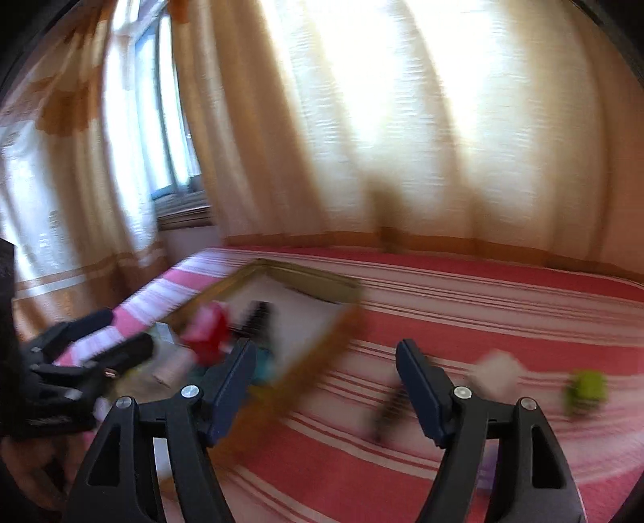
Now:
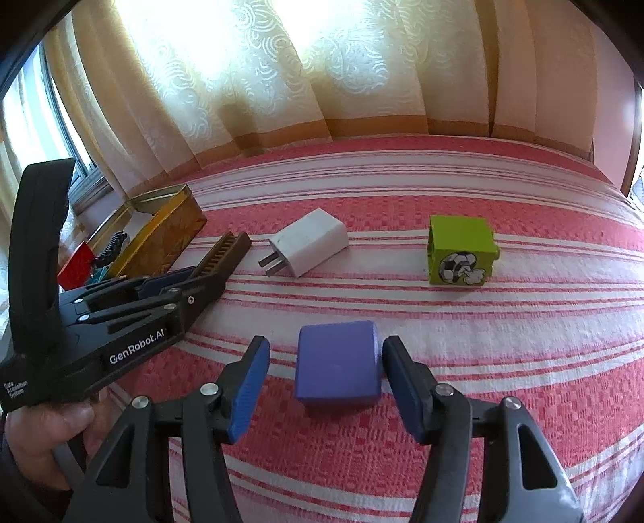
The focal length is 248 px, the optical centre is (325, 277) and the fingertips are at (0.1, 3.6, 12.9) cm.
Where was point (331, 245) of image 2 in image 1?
[512, 384]
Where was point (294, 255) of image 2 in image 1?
[497, 393]
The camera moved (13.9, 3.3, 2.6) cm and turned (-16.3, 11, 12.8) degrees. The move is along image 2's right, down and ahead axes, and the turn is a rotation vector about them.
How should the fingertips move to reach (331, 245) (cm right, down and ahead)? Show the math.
In image 1: (512, 384)
Lens distortion: too large to triangulate
Depth: about 16.9 cm
Right of the camera = (x - centre x) * depth / focal length = (331 - 325) * 16.9 / 248 = 0.4 cm
Down from the camera = (y - centre y) * depth / focal length = (245 - 277) * 16.9 / 248 = -2.2 cm
Offset = (right, down, depth) - fingertips = (0.4, -2.2, 16.9) - (0.1, 3.6, 12.9) = (0.3, -5.8, 4.0) cm
Would closing now pinch that exact spot? no
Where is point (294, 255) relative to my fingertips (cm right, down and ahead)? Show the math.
In image 1: (497, 393)
Lens distortion: too large to triangulate
Depth: about 15.8 cm
Right of the camera = (x - centre x) * depth / focal length = (294 - 325) * 15.8 / 248 = -2.0 cm
Down from the camera = (y - centre y) * depth / focal length = (255 - 277) * 15.8 / 248 = -1.4 cm
Offset = (right, down, depth) - fingertips = (-2.0, -1.4, 15.8) - (0.1, 3.6, 12.9) = (-2.1, -5.0, 2.9) cm
Would closing now pinch that exact spot? no
